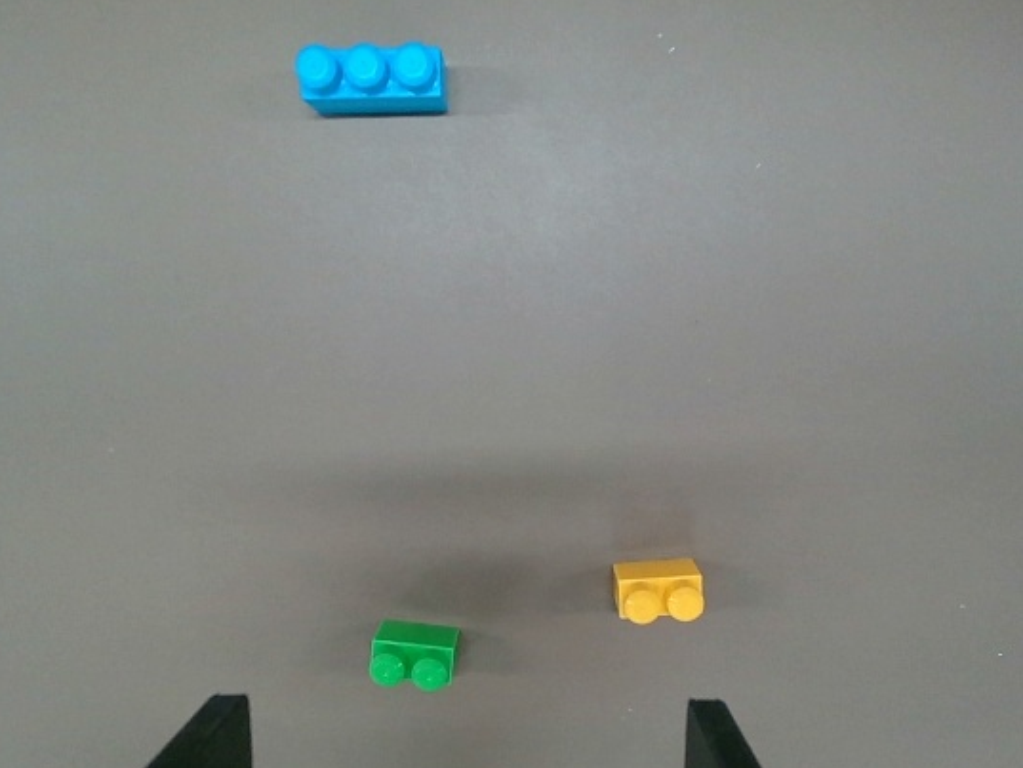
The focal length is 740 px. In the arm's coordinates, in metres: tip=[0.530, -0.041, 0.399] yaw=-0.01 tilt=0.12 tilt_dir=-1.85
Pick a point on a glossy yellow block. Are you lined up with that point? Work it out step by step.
Glossy yellow block: pixel (654, 589)
Spot straight below the gripper: (521, 410)
Error right in the picture ≈ 0.097 m
Error up in the picture ≈ -0.128 m
Picture right, in the arm's axes = (cos(yaw), sin(yaw)) = (cos(-0.01), sin(-0.01)) = (1.000, -0.010)
Picture up, in the arm's axes = (-sin(yaw), cos(yaw)) = (0.010, 1.000)
Move = error right · picture right + error up · picture up = 0.097 · (1.000, -0.010) + (-0.128) · (0.010, 1.000) = (0.096, -0.129) m
New position = tip + move = (0.530, -0.041) + (0.096, -0.129) = (0.626, -0.170) m
Length of the move = √(0.096² + (-0.129)²) = 0.161 m
Lined up (within 0.02 m)? 0.161 ≥ 0.02, so no
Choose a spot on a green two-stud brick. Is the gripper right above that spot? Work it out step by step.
Green two-stud brick: pixel (408, 650)
Spot straight below the gripper: (521, 410)
Error right in the picture ≈ -0.086 m
Error up in the picture ≈ -0.175 m
Picture right, in the arm's axes = (cos(yaw), sin(yaw)) = (cos(-0.01), sin(-0.01)) = (1.000, -0.010)
Picture up, in the arm's axes = (-sin(yaw), cos(yaw)) = (0.010, 1.000)
Move = error right · picture right + error up · picture up = -0.086 · (1.000, -0.010) + (-0.175) · (0.010, 1.000) = (-0.088, -0.174) m
New position = tip + move = (0.530, -0.041) + (-0.088, -0.174) = (0.442, -0.215) m
Length of the move = √((-0.088)² + (-0.174)²) = 0.195 m
Lined up (within 0.02 m)? 0.195 ≥ 0.02, so no
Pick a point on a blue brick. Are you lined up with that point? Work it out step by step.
Blue brick: pixel (366, 79)
Spot straight below the gripper: (521, 410)
Error right in the picture ≈ -0.096 m
Error up in the picture ≈ 0.226 m
Picture right, in the arm's axes = (cos(yaw), sin(yaw)) = (cos(-0.01), sin(-0.01)) = (1.000, -0.010)
Picture up, in the arm's axes = (-sin(yaw), cos(yaw)) = (0.010, 1.000)
Move = error right · picture right + error up · picture up = -0.096 · (1.000, -0.010) + 0.226 · (0.010, 1.000) = (-0.094, 0.227) m
New position = tip + move = (0.530, -0.041) + (-0.094, 0.227) = (0.436, 0.186) m
Length of the move = √((-0.094)² + 0.227²) = 0.246 m
Lined up (within 0.02 m)? 0.246 ≥ 0.02, so no
